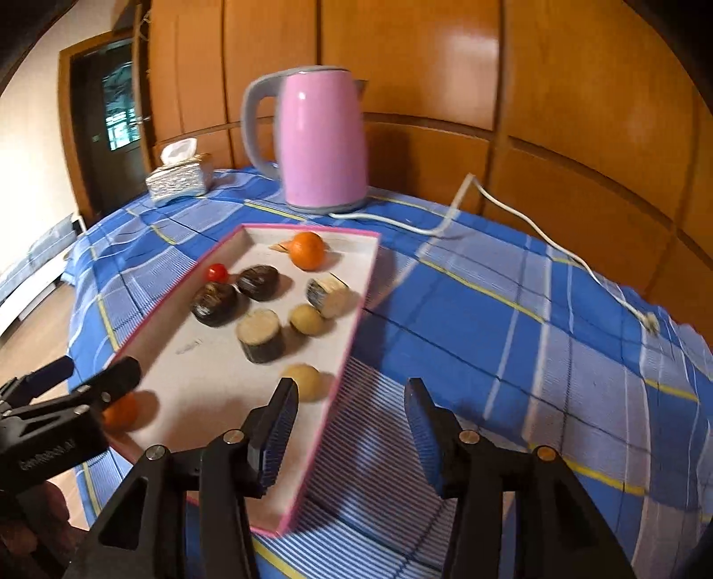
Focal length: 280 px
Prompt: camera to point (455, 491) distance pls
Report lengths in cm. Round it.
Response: approximately 6 centimeters

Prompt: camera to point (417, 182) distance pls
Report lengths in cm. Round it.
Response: approximately 48 centimeters

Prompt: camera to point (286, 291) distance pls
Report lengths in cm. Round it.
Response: approximately 27 centimeters

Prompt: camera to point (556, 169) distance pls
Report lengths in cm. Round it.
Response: approximately 31 centimeters

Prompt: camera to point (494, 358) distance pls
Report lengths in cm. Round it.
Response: approximately 22 centimeters

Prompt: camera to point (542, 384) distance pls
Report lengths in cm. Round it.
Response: approximately 20 centimeters

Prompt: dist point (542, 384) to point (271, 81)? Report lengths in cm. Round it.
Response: approximately 51 centimeters

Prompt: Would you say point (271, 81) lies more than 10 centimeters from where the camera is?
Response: yep

